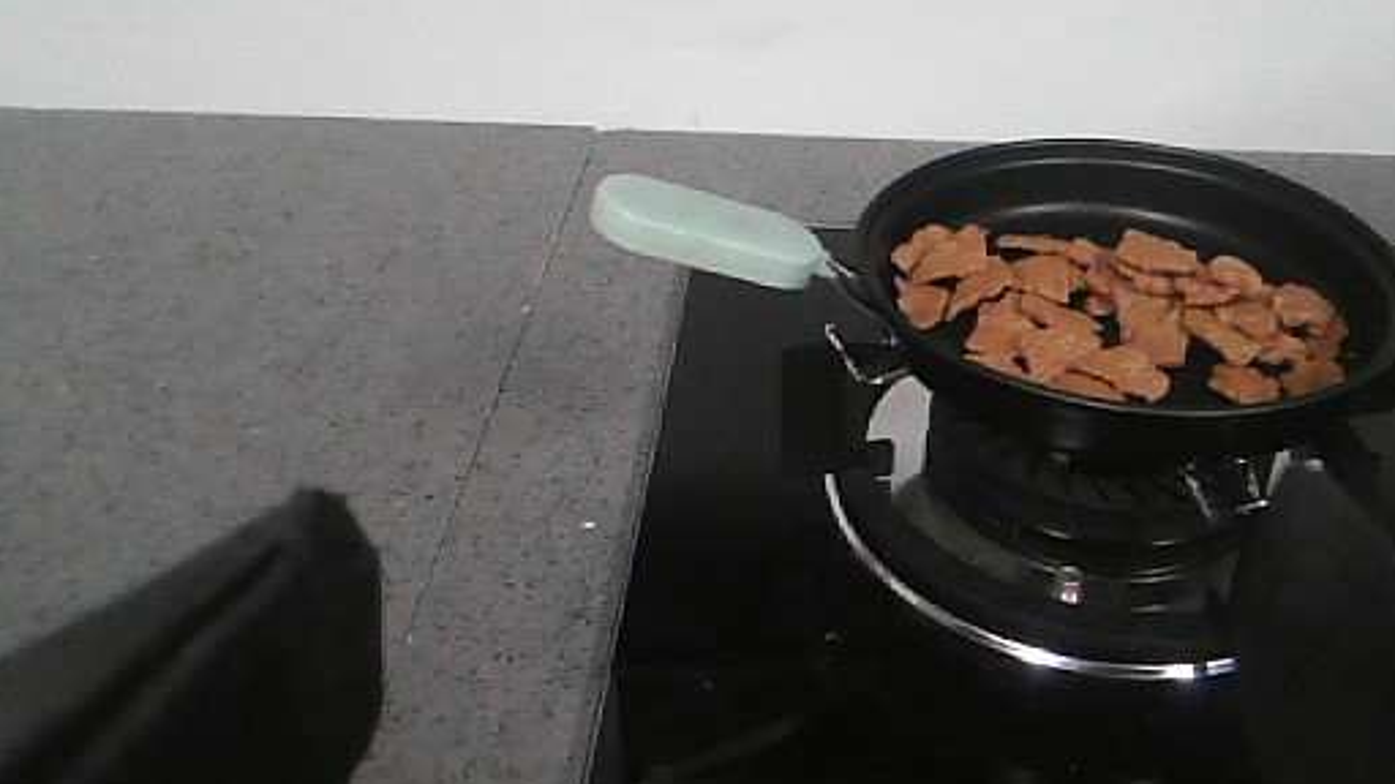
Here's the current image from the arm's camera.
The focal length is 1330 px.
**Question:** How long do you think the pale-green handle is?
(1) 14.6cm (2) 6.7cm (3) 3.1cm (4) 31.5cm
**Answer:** 2

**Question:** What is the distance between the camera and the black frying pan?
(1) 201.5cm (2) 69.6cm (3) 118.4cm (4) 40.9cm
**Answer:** 4

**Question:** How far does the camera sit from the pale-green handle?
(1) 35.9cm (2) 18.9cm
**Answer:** 1

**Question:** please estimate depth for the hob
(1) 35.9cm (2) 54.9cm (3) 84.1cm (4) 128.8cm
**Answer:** 1

